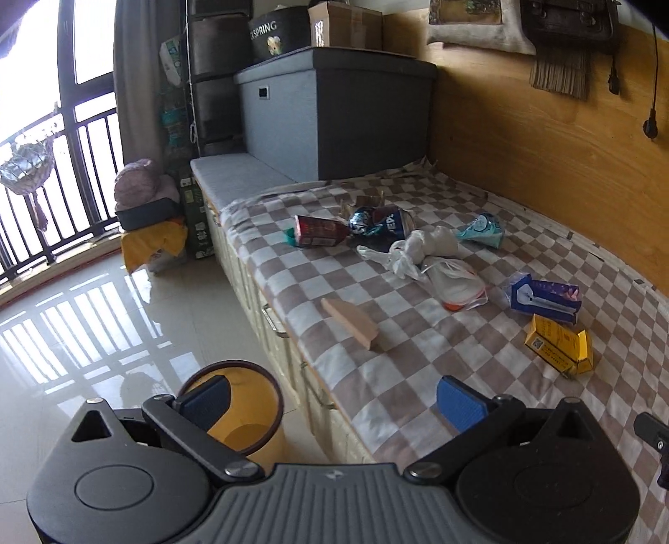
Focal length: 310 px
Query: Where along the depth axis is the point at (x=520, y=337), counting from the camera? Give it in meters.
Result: roughly 0.35 m
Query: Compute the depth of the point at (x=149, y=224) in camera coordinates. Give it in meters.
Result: roughly 1.25 m
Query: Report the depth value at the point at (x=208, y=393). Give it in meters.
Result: roughly 0.12 m
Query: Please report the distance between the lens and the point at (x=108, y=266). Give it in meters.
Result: roughly 1.54 m
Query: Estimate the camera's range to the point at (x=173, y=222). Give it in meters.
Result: roughly 1.30 m
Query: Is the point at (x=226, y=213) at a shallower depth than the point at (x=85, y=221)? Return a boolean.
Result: true
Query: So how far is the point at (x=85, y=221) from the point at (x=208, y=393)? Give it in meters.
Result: roughly 2.20 m
